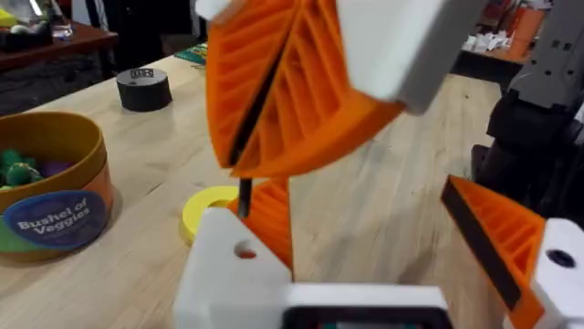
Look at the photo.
The real-world width of the black tape roll is close to 8.1 centimetres.
A straight line from the black tape roll at x=144, y=89 to the screw at x=244, y=194 would be 51.6 centimetres long.
